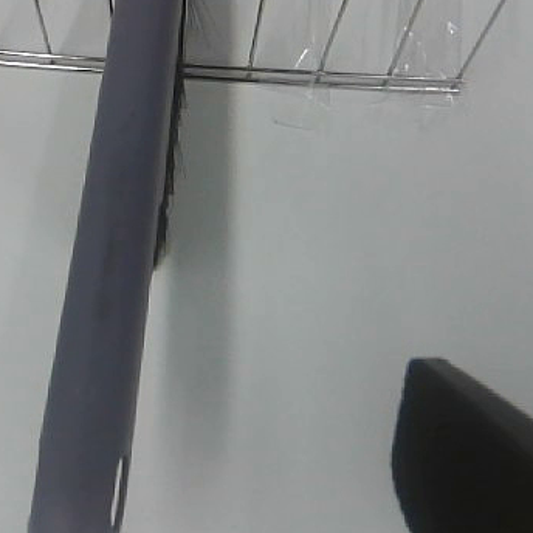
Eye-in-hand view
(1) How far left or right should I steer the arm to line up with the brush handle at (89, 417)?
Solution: Measured left/right from the fingertips, the brush handle at (89, 417) sits 1.8cm to the left.
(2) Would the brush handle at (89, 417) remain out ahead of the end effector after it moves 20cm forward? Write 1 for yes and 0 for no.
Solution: 0
